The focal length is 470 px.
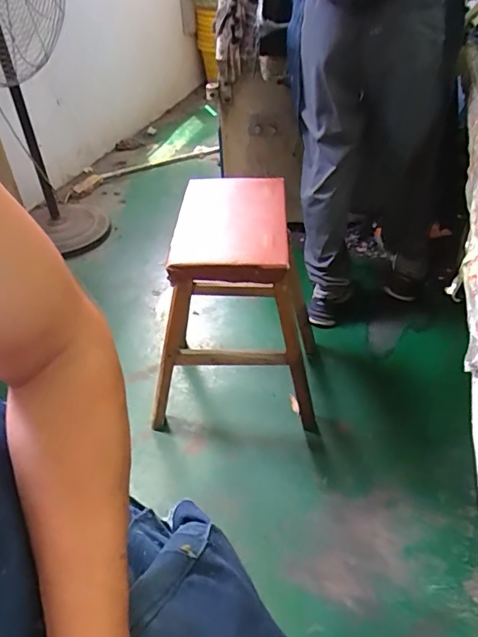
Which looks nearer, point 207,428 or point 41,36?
point 207,428

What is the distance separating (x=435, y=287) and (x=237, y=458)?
0.796 meters

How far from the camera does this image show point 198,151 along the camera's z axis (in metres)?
2.367

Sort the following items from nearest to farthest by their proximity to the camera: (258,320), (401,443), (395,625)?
(395,625)
(401,443)
(258,320)

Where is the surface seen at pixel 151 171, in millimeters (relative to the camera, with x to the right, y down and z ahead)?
(-417, -700, 2253)

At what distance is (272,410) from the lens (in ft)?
3.957

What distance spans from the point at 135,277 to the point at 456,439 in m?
1.115

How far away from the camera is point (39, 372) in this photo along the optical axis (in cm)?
34.5

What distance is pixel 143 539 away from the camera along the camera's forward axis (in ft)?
1.386

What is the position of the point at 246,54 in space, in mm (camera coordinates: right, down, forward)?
(25, -843, 1507)

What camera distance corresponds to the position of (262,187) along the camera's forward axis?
107.6 cm

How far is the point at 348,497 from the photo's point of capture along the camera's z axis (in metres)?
1.025

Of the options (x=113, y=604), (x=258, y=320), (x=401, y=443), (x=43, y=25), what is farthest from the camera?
(x=43, y=25)

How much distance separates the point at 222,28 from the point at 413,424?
1451mm

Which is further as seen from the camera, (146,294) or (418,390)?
(146,294)

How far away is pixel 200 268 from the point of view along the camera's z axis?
85.5 cm

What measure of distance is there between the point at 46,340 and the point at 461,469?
98.5cm

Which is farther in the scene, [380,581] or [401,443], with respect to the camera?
[401,443]

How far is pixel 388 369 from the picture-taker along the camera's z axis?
4.101 ft

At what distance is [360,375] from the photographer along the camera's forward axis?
4.139 ft

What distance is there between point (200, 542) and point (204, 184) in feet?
2.643

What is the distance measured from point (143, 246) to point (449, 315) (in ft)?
3.839

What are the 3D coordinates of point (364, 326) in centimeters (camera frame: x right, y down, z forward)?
(35.9, 2.2, 134.6)
